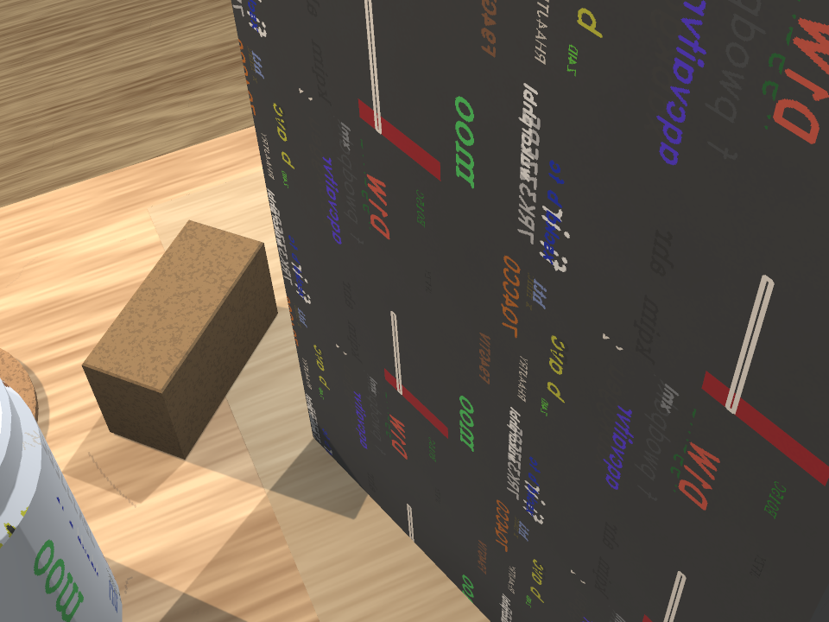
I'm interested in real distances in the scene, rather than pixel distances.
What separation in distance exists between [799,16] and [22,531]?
0.256 meters

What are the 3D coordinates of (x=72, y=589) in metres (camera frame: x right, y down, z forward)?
(-0.107, 0.087, 0.374)

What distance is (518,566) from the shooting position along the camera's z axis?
1.224ft

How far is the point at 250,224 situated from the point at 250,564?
17.3 cm

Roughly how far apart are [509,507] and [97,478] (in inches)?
7.56

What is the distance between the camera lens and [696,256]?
21.7 centimetres

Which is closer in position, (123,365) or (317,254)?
(317,254)

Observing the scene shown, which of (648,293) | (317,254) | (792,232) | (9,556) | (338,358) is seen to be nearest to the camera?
(792,232)

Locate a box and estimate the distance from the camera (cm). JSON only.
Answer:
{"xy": [183, 339], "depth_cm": 45.2}

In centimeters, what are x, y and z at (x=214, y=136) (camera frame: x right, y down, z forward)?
(-33.1, -29.0, 199.1)

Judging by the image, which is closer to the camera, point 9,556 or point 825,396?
point 825,396

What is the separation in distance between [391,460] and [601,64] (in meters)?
0.231

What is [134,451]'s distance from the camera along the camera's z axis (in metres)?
0.477

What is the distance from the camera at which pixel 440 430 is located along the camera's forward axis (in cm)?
36.3

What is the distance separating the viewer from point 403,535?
0.449 m

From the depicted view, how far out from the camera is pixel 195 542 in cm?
45.1

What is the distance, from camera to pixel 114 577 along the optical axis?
0.443m

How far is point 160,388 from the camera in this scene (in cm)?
43.8
